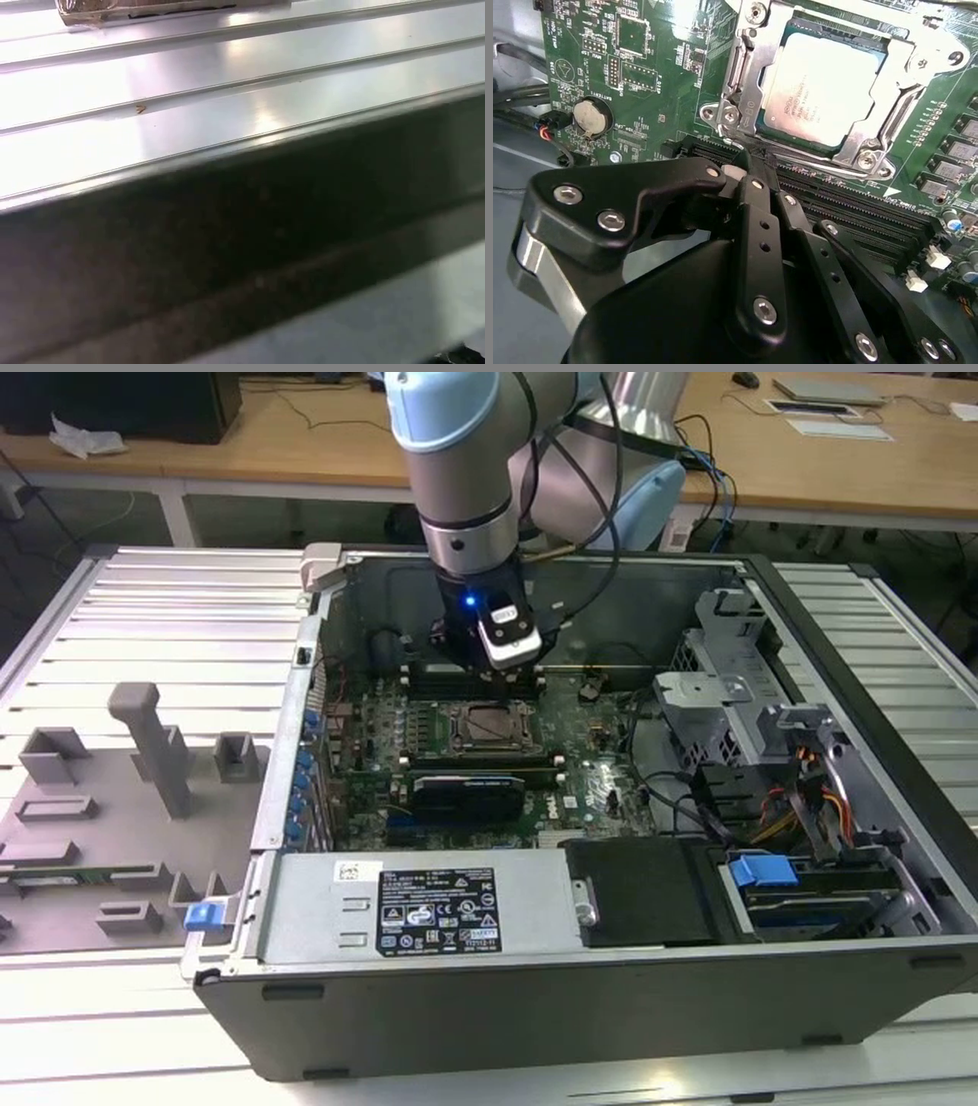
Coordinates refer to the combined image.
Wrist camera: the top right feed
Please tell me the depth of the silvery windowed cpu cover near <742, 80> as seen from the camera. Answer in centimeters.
Approx. 13.8 cm
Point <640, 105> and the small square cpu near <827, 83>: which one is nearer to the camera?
The small square cpu near <827, 83>
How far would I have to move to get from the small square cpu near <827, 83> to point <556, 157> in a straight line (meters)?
Approx. 0.175 m
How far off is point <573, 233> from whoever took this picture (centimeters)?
Approx. 6.4 cm
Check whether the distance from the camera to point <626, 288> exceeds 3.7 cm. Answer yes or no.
Yes
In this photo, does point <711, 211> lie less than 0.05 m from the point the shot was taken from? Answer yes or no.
No
